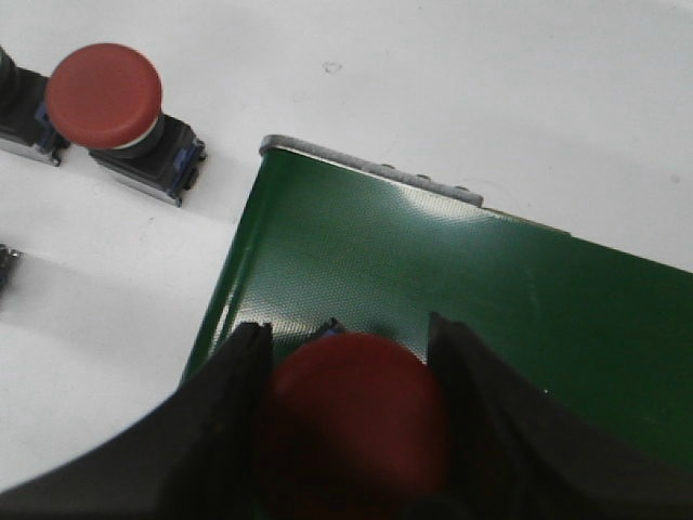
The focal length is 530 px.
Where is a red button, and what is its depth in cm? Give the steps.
Position in the image: (104, 89)
Edge pixels: (46, 95), (161, 95)
Size in pixels = 161 - 46 = 115 px
Physical size ≈ 3.8 cm
Depth = focal length · physical size / size in pixels = 530 · 3.8 / 115 = 17.5 cm
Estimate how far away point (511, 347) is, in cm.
17.4
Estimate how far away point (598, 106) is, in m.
0.276
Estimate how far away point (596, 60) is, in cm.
28.2
